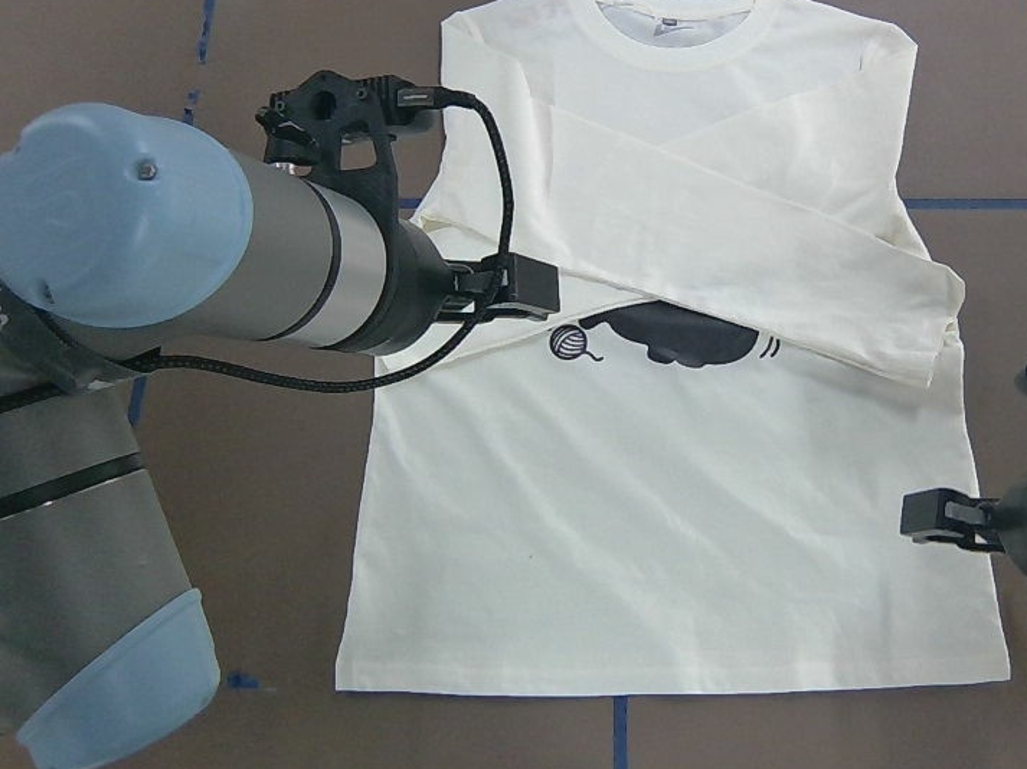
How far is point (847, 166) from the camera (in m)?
0.901
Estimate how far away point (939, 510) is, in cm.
64.4
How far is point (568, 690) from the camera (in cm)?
75.3
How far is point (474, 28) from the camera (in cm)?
94.8
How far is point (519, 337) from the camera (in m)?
0.849
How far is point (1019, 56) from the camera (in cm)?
96.1
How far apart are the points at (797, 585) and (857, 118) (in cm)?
42.5
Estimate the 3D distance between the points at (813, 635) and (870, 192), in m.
0.382
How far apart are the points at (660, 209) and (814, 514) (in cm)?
29.5
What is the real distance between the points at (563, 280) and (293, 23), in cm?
37.9
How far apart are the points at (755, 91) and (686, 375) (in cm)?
28.5
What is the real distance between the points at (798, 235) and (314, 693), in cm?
53.4
